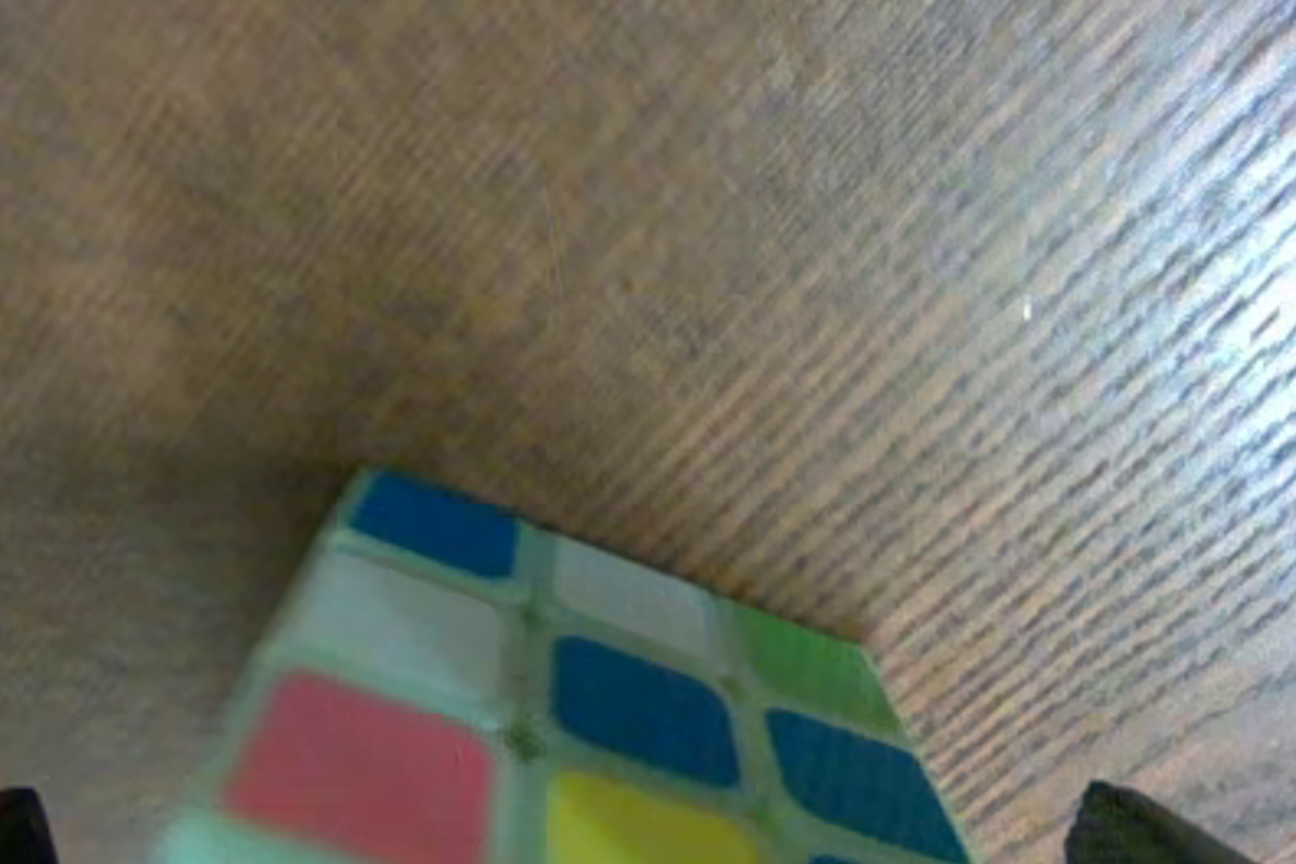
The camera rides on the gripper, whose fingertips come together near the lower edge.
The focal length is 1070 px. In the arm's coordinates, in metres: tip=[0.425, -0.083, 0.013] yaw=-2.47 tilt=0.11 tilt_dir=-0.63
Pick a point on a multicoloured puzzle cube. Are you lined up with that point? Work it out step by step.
Multicoloured puzzle cube: pixel (571, 829)
Spot straight below the gripper: (542, 713)
Error right in the picture ≈ 0.002 m
Error up in the picture ≈ 0.019 m, ignoring height (the point only appears below the landing spot because of the viewpoint)
Picture right, in the arm's axes = (cos(yaw), sin(yaw)) = (cos(-2.47), sin(-2.47)) = (-0.783, -0.622)
Picture up, in the arm's axes = (-sin(yaw), cos(yaw)) = (0.622, -0.783)
Move = error right × picture right + error up × picture up = 0.002 × (-0.783, -0.622) + 0.019 × (0.622, -0.783) = (0.010, -0.016) m
Goal = tip + move = (0.425, -0.083) + (0.010, -0.016) = (0.435, -0.099) m
Length of the move = √(0.010² + (-0.016)²) = 0.019 m
Lined up (within 0.02 m)? 0.019 < 0.02, so yes
